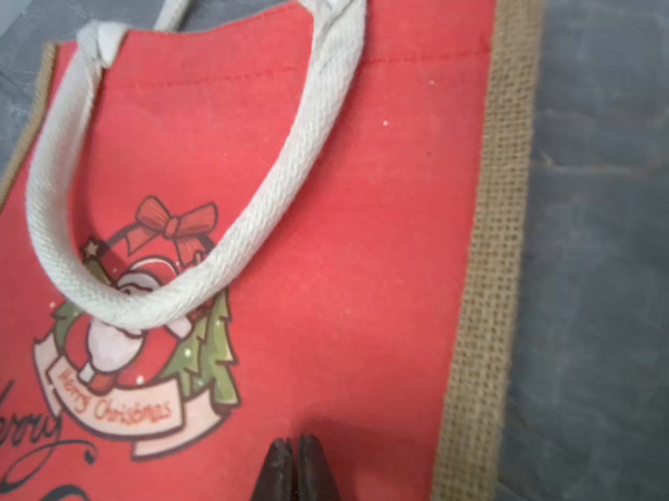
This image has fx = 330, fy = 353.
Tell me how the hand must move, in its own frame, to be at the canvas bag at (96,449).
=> 7.4 cm to the left, then 2.1 cm down, then 1.6 cm forward.
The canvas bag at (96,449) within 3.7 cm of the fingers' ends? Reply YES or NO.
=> NO.
